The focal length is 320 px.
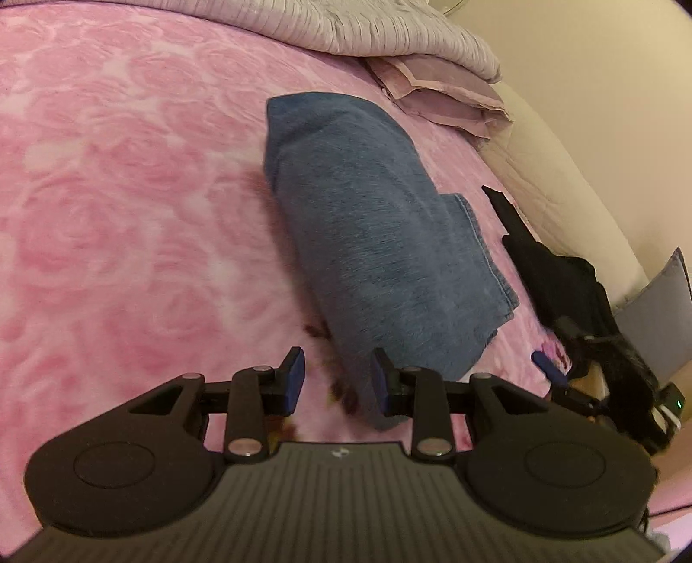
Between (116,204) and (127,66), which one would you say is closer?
(116,204)

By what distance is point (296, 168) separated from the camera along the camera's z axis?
21.6cm

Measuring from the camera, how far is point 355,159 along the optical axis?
0.214 m

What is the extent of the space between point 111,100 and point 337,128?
0.861ft

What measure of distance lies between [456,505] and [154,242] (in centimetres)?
22.9

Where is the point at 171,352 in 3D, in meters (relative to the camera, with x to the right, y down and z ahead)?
(-0.095, 0.042, 0.163)

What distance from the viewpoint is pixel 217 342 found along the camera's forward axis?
18.8cm

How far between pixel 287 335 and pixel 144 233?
12.8 cm

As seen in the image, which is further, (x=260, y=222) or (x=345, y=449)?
(x=260, y=222)

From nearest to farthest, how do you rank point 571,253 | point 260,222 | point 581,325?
point 260,222
point 581,325
point 571,253

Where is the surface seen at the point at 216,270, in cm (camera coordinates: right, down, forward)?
(-8.8, -0.6, 22.3)

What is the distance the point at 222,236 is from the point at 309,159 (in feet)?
0.298

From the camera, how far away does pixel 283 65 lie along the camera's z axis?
0.520 m

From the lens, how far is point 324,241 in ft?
0.664

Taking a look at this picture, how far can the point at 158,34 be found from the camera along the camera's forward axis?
359 mm

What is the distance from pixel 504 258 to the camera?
587mm

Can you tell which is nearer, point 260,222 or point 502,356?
point 260,222

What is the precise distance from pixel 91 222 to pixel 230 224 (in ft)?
0.379

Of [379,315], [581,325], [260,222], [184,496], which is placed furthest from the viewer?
[581,325]

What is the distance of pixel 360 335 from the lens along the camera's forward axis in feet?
0.620

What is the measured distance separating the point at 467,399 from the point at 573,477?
0.050 m

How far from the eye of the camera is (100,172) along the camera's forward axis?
201 millimetres

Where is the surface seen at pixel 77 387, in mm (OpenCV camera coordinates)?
(-134, 56, 119)
